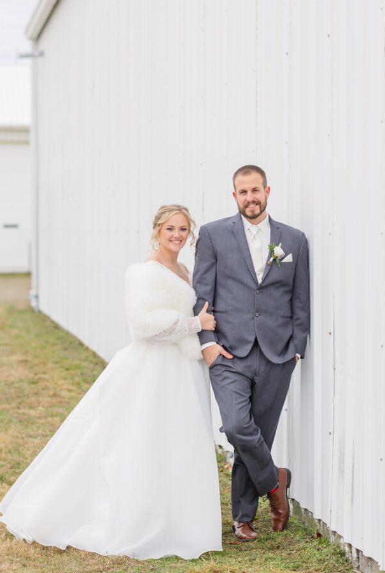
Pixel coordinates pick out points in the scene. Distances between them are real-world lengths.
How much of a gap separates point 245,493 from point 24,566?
4.08 ft

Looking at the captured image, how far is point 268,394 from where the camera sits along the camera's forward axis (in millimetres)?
4465

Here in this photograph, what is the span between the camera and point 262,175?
4329mm

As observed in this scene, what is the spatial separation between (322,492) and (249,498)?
1.35ft

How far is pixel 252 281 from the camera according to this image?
14.4ft

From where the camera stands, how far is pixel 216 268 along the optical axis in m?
4.47

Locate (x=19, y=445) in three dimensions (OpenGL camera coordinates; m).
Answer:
(-1.43, -1.31, -6.72)

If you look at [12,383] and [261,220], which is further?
[12,383]

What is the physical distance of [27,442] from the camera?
681cm

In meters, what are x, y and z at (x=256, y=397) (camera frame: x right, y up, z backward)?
(0.35, -0.61, -4.46)

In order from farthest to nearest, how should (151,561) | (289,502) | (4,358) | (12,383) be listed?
(4,358), (12,383), (289,502), (151,561)

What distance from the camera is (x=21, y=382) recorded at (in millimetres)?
9558

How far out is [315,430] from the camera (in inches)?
180

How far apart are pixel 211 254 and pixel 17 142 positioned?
2408 centimetres

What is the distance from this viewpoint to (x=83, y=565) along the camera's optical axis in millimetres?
4148

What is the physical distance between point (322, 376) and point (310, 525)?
0.90 metres

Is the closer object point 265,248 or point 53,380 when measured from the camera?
point 265,248

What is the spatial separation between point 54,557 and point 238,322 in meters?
1.57

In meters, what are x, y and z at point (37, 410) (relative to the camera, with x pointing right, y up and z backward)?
(-1.55, -1.24, -8.12)

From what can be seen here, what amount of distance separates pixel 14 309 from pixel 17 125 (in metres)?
11.1

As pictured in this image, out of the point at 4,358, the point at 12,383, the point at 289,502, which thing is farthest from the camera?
the point at 4,358

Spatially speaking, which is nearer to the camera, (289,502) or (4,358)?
(289,502)

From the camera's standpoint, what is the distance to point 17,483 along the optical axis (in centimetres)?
481
